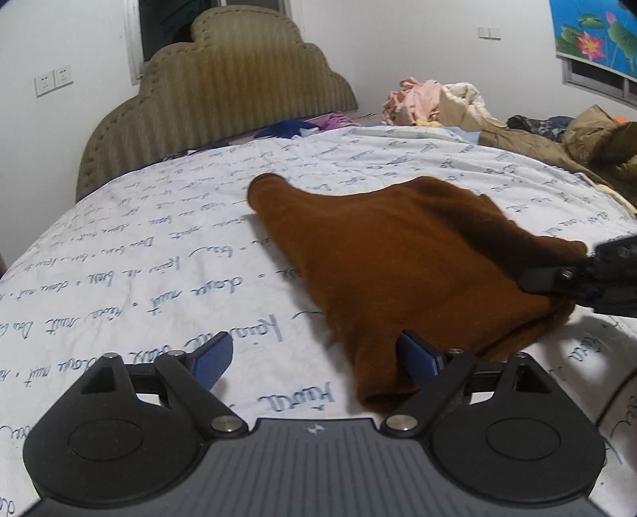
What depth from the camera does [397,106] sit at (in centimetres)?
105.2

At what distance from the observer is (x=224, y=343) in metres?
0.132

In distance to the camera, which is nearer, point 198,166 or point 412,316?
point 412,316

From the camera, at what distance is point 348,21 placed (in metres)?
1.847

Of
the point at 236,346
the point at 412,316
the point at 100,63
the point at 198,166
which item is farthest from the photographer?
the point at 100,63

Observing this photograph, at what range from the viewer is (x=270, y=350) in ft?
0.617

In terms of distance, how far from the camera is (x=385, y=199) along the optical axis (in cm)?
29.8

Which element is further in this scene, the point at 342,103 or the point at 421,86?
the point at 342,103

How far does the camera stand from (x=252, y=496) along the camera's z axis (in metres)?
0.038

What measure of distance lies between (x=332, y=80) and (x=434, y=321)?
222.5 centimetres

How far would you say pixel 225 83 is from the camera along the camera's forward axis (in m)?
1.250

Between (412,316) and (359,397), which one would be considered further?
(412,316)

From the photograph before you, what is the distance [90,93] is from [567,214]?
1486 millimetres

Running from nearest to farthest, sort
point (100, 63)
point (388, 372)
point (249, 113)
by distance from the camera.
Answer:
point (388, 372) → point (100, 63) → point (249, 113)

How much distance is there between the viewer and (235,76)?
1.277 m

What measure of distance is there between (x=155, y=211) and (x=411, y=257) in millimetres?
395

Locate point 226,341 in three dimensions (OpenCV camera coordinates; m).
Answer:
(-0.042, 0.037, 0.134)

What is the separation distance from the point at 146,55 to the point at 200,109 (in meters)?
0.417

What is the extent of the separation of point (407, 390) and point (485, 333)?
59 mm

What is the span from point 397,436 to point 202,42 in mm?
1589

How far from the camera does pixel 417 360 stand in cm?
11.9

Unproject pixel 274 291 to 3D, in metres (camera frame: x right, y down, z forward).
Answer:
(-0.033, 0.022, 0.240)

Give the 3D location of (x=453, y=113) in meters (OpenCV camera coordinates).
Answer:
(0.484, -0.529, 0.868)
